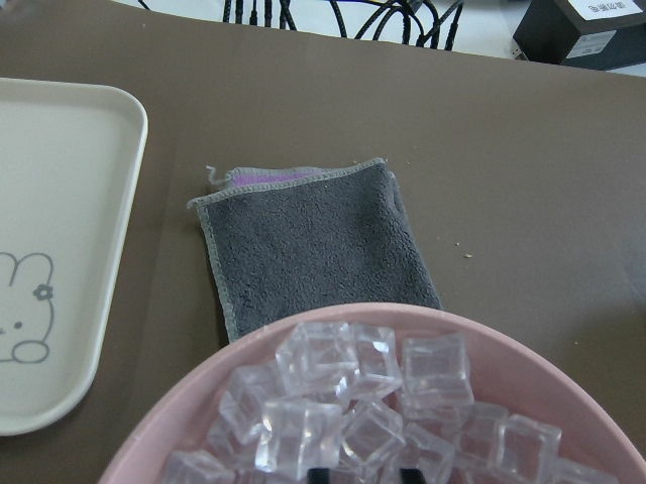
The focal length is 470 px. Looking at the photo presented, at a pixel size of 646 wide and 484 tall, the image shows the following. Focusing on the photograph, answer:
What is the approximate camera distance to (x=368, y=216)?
0.293 m

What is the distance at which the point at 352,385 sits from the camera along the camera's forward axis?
7.14 inches

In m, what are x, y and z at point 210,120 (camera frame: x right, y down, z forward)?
(-0.081, -0.085, 0.331)

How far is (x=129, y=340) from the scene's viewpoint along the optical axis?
10.08 inches

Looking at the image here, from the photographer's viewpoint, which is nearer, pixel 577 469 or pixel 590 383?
pixel 577 469

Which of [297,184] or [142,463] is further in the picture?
[297,184]

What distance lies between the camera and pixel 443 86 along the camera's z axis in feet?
1.224

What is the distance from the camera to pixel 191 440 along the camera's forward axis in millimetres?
175

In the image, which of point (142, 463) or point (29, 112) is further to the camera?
point (29, 112)

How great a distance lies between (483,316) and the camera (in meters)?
0.287

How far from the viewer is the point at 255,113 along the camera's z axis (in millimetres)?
339

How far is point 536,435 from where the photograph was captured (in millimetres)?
179

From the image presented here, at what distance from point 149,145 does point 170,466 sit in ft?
0.710

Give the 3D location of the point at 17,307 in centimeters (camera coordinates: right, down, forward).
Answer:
(-16.9, 3.7, 25.6)

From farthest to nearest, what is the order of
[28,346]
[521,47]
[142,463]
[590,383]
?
1. [521,47]
2. [590,383]
3. [28,346]
4. [142,463]

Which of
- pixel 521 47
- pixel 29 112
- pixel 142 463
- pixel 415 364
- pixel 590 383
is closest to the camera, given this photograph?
pixel 142 463

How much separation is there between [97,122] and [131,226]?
8.5cm

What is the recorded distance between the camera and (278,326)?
16.8 centimetres

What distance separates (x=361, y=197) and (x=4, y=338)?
0.217m

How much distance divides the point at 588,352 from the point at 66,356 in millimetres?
300

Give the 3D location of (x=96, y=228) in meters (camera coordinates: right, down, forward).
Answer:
(-0.138, -0.007, 0.282)

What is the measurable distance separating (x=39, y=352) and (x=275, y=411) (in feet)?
0.490
